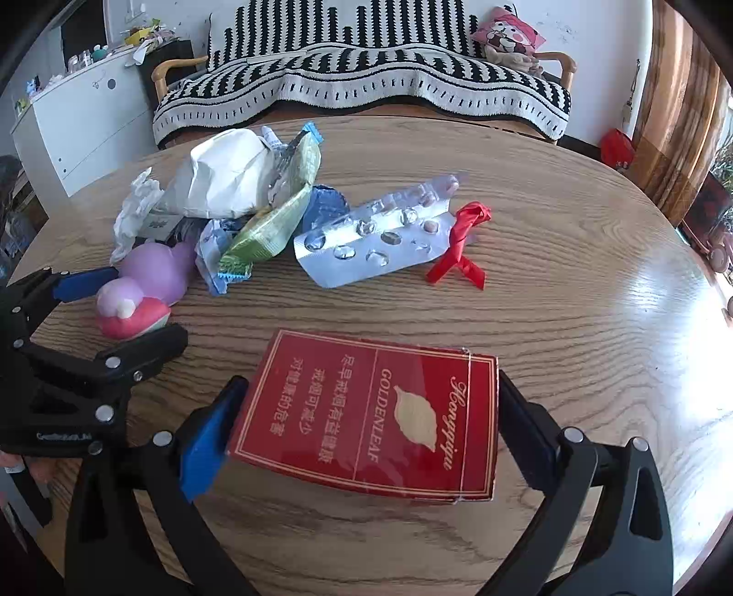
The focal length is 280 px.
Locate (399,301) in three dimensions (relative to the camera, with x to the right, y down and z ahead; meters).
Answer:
(0.015, 0.001, 0.142)

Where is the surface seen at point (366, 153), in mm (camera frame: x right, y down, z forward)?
(-2, -137, 237)

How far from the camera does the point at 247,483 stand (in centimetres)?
9.0

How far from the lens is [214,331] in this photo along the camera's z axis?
13.2 cm

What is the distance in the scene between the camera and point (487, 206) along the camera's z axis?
19.1 cm

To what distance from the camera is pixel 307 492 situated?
3.55 inches

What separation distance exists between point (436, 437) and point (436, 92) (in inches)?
38.46

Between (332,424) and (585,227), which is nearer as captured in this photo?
(332,424)

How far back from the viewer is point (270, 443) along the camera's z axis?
0.239 ft

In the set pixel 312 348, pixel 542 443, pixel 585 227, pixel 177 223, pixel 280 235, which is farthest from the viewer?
pixel 585 227

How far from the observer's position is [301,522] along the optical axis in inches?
3.25

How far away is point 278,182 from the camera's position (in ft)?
0.41

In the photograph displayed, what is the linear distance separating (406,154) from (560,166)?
0.20m

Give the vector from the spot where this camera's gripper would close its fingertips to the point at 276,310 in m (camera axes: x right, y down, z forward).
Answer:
(-0.048, -0.032, 0.010)

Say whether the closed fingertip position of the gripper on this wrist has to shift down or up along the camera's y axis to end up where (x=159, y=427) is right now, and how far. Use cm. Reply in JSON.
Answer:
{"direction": "down", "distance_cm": 2.6}

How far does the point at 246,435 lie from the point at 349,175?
0.20 meters

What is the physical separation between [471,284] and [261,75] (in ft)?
3.26

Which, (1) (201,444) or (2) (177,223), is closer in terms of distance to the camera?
(1) (201,444)

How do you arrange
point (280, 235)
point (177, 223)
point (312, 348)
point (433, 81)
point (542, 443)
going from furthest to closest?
1. point (433, 81)
2. point (177, 223)
3. point (280, 235)
4. point (312, 348)
5. point (542, 443)

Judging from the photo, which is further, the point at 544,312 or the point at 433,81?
the point at 433,81

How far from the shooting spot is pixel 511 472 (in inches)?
3.61

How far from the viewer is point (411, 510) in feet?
0.28

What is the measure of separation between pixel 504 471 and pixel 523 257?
12.8 cm

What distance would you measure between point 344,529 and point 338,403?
5.6 centimetres

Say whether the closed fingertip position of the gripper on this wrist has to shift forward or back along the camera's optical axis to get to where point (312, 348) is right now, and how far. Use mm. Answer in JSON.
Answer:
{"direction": "back", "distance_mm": 31}

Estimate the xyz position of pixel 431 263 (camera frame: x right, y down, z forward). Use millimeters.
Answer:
(36, -21, 156)

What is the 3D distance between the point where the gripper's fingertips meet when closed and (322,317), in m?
0.04
